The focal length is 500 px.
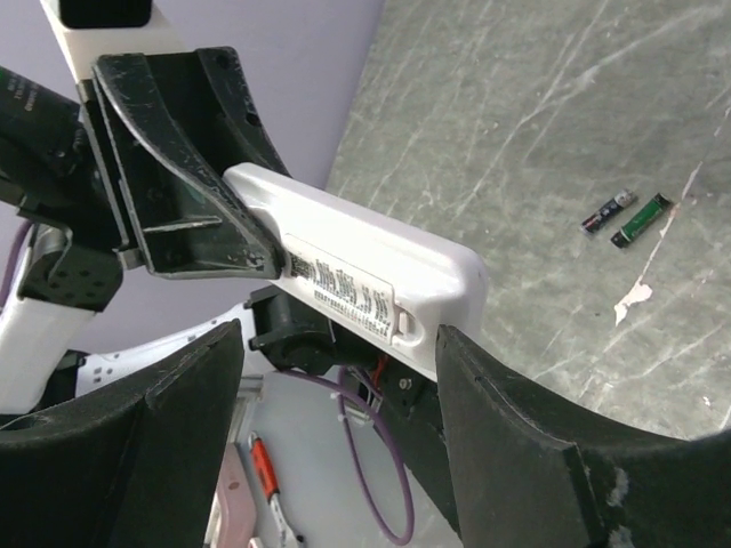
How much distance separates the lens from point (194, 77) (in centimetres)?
23.0

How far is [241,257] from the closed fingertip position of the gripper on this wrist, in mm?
75

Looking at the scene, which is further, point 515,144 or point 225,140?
point 515,144

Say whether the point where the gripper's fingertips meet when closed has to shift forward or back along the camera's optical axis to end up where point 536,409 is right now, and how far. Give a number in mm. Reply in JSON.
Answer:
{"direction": "back", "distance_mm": 66}

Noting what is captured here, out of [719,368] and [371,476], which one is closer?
[719,368]

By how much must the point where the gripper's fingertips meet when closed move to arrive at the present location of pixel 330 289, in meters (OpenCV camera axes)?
(-0.004, -0.012, 0.030)

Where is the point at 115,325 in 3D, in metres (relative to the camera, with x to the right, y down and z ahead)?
(-0.372, 0.077, 0.728)

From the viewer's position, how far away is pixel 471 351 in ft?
0.383

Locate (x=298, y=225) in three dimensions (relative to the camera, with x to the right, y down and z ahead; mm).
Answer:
(-25, -18, 182)

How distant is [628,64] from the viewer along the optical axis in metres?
0.361

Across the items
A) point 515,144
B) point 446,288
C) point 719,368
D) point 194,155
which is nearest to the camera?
point 446,288

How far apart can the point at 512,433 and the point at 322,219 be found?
115mm

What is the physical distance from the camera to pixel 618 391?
1.093 ft

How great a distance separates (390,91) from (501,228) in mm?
289

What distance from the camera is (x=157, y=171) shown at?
22.3 cm

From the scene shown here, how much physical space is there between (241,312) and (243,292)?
30.9cm

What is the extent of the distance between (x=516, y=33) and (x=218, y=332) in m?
0.446

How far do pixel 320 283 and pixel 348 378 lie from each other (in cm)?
44.9

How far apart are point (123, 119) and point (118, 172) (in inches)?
1.35

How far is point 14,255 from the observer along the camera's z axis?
0.373m

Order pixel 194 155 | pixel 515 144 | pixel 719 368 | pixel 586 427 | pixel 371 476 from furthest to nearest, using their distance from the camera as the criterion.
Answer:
pixel 371 476, pixel 515 144, pixel 719 368, pixel 194 155, pixel 586 427

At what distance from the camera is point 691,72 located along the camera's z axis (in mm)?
323

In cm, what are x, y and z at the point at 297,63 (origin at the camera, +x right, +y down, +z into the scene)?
(-9.5, -29.3, 68.4)

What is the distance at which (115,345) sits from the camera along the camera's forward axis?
2.433 feet

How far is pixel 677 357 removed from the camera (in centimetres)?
30.5

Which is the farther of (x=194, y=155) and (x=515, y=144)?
(x=515, y=144)

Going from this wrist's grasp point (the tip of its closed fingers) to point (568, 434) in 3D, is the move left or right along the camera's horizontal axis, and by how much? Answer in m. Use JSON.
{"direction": "right", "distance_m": 0.036}
